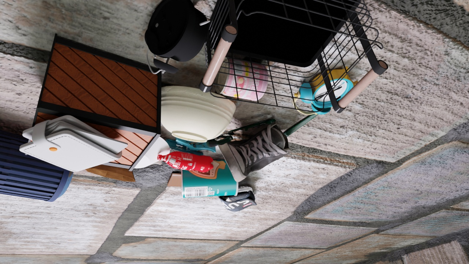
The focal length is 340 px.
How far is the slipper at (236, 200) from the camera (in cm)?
106.0
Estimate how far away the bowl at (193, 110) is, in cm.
62.9
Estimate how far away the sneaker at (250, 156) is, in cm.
73.4
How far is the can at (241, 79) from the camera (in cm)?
59.4
